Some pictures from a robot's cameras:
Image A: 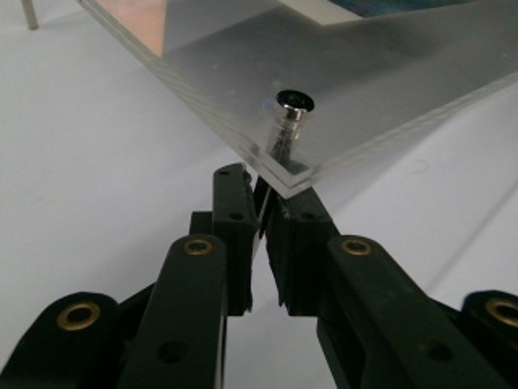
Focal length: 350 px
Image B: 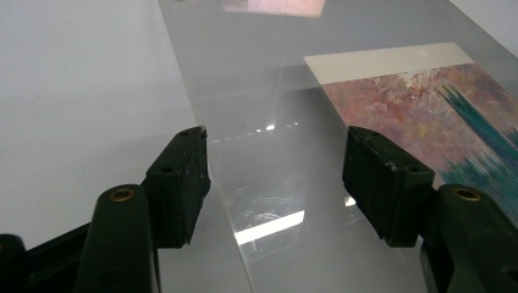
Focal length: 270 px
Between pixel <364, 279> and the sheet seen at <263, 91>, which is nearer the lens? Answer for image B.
The nearer to the camera, of the sheet seen at <263, 91> and pixel <364, 279>, is pixel <364, 279>.
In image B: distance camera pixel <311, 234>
The distance between the camera and pixel <311, 234> comes out to 0.138 meters.
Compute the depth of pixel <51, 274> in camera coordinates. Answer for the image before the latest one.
The depth at pixel <51, 274> is 0.138 meters.
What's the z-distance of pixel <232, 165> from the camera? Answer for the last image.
The photo places pixel <232, 165> at a depth of 0.141 meters.
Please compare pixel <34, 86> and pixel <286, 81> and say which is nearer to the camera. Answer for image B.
Of pixel <34, 86> and pixel <286, 81>, the lower depth value goes to pixel <34, 86>.
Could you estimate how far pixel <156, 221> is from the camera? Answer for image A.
The range from the camera to pixel <156, 221> is 0.158 meters.
